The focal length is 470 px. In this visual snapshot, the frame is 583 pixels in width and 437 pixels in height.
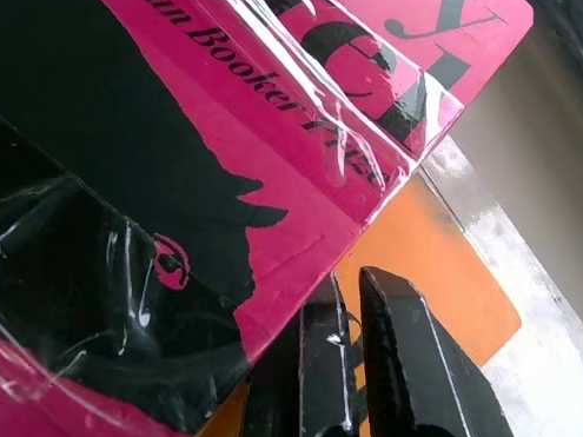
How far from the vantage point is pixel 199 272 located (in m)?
0.064

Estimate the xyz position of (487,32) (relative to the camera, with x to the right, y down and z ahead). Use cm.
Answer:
(4.3, -4.1, 10.3)

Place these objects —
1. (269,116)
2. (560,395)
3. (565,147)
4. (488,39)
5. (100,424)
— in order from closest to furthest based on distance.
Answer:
(100,424), (269,116), (488,39), (560,395), (565,147)

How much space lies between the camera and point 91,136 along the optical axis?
70mm

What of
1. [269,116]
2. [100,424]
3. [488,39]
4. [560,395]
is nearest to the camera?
[100,424]

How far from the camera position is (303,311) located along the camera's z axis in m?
0.070

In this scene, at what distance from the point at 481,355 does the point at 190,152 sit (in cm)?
9.7

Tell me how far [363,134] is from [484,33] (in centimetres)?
4.6

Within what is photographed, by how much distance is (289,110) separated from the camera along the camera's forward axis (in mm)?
80

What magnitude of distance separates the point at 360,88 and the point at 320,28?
0.053 ft

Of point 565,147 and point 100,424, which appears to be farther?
point 565,147

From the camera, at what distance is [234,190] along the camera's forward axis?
70 millimetres

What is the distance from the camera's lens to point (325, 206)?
7.3 centimetres

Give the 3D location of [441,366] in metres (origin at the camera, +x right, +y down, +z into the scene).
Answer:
(0.021, 0.021, 0.064)

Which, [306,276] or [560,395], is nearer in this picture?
[306,276]

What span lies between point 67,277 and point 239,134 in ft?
0.108

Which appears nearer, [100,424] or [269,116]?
[100,424]

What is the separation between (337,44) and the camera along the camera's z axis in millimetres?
90

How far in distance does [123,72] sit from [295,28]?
0.111 ft

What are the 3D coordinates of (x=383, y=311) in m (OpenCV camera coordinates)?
(0.015, 0.015, 0.073)

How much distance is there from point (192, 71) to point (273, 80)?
0.014 m

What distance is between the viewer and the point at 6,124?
6.7cm

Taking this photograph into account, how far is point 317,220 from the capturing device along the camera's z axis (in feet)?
0.233
